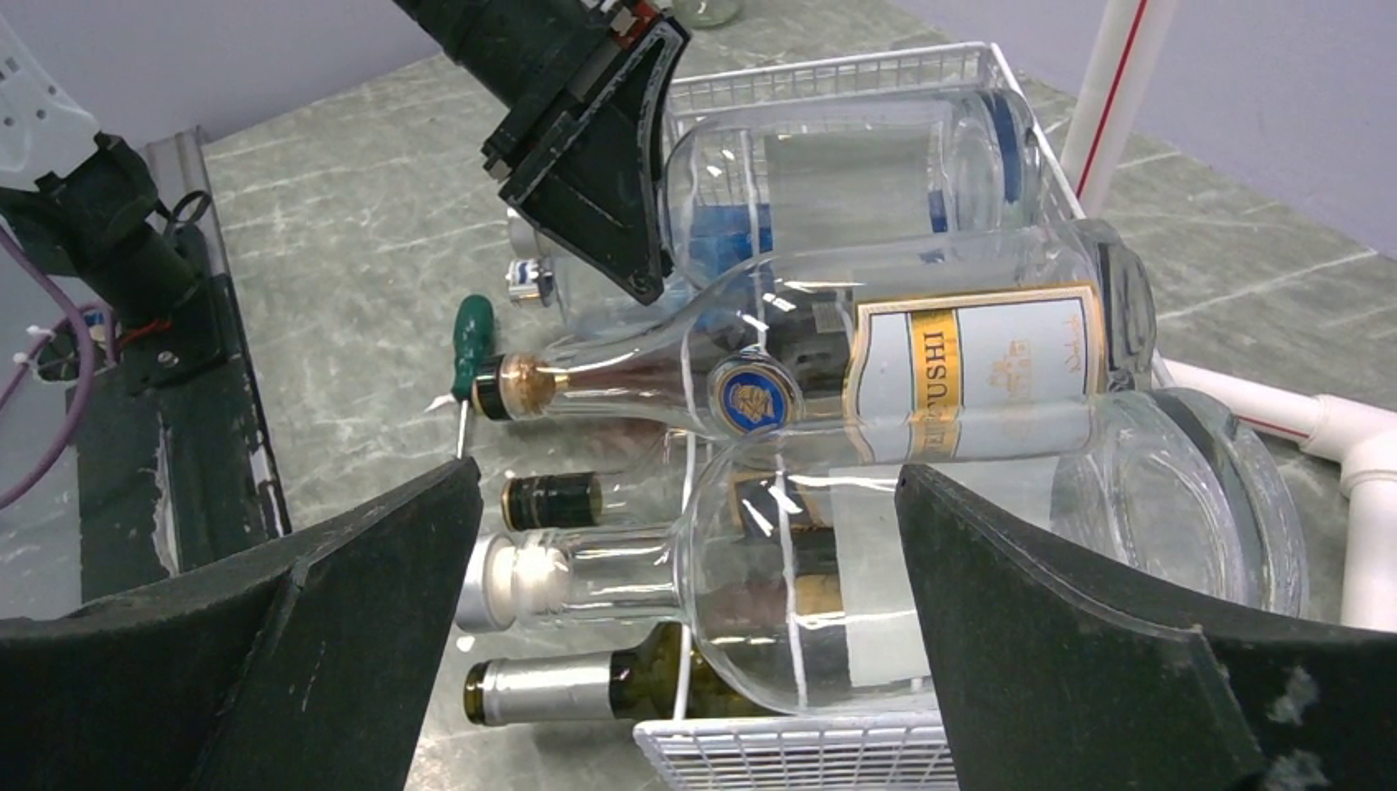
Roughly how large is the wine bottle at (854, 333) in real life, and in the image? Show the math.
Real size: about 25.7 cm
Opposite edges: (477, 377), (1150, 300)
Apparent size = sqrt((1150 - 477)^2 + (377 - 300)^2) = 677 px
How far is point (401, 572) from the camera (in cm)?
11.4
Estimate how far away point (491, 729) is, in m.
0.360
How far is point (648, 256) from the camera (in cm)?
33.3
